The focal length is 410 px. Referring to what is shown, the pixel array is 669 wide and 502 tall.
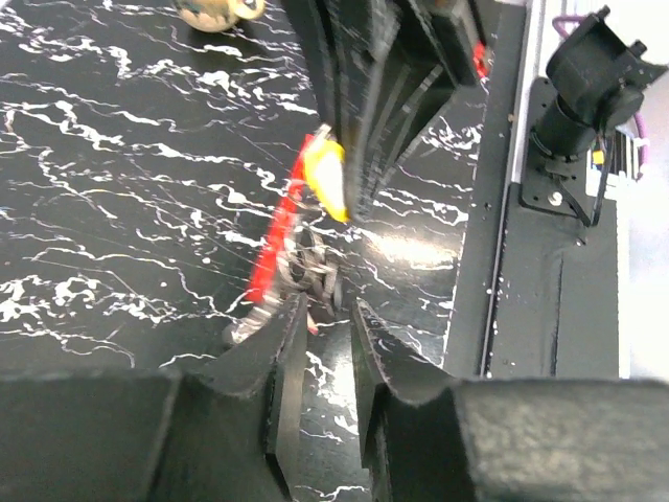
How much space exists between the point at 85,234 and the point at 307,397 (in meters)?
0.298

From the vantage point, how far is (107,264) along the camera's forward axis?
42.6 cm

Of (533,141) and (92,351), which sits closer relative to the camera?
(92,351)

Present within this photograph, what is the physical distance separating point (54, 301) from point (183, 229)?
0.475ft

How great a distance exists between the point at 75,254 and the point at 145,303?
0.101m

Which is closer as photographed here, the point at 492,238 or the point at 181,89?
the point at 492,238

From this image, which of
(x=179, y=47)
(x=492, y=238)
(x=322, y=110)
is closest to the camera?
(x=322, y=110)

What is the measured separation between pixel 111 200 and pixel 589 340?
0.525 metres

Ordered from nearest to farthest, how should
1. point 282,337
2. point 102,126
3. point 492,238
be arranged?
point 282,337, point 492,238, point 102,126

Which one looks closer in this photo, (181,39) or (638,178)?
(638,178)

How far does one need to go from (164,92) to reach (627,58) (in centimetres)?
50.4

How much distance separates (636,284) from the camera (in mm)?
419

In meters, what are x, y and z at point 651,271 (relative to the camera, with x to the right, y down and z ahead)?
(0.333, 0.018, 0.425)

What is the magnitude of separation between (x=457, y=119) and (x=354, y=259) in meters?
0.232

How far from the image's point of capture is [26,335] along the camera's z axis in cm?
39.5

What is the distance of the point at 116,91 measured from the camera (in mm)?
525

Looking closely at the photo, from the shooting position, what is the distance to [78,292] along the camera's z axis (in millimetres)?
413

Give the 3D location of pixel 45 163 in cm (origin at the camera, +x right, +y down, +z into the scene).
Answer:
(-34.4, -10.8, 47.8)

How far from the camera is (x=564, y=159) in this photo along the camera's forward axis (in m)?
0.467

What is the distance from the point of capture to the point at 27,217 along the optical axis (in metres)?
0.449

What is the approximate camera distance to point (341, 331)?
0.399m

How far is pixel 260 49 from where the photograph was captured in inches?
21.88

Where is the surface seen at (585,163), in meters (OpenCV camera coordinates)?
(0.292, -0.106, 0.471)
